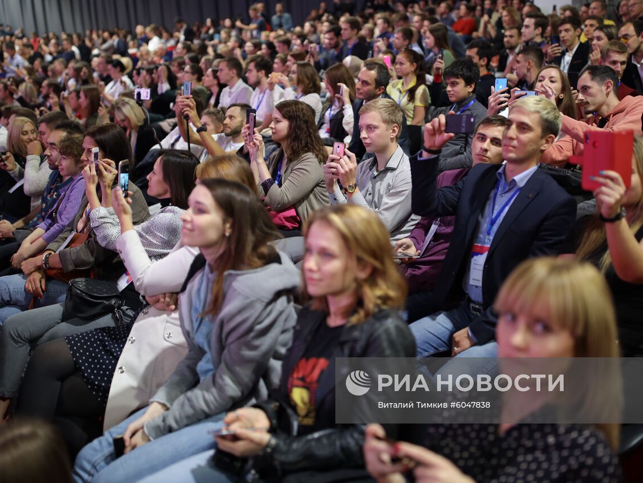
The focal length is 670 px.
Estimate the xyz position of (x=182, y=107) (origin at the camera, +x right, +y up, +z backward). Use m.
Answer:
(-0.89, 0.85, -4.34)

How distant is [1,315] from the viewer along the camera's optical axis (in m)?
3.22

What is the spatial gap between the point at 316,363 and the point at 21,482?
0.69m

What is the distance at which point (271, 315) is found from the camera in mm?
1906

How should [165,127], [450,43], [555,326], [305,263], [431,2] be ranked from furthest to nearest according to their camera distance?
[431,2] > [450,43] > [165,127] > [305,263] > [555,326]

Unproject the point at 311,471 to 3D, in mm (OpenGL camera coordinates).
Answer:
(-22, -535, -1573)

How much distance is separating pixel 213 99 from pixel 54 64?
5.04 m

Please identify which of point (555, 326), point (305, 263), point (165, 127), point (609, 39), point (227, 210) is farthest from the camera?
point (165, 127)

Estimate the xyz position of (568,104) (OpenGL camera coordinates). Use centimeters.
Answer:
(141, 78, -383)

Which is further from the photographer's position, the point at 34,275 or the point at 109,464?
the point at 34,275

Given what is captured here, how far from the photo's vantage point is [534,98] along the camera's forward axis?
2300 millimetres

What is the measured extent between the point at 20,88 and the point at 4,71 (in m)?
5.96

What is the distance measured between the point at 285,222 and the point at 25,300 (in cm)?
133

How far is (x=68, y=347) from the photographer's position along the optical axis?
2.42m

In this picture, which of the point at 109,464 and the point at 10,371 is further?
the point at 10,371

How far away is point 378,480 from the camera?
1.40 meters

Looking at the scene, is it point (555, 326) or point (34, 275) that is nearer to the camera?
point (555, 326)

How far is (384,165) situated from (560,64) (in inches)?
135

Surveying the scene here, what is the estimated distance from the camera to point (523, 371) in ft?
4.42

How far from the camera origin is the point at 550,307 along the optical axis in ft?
4.17

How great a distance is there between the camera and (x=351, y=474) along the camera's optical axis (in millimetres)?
1551

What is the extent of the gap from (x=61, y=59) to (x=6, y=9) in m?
12.9

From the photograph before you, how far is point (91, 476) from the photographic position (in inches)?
78.2
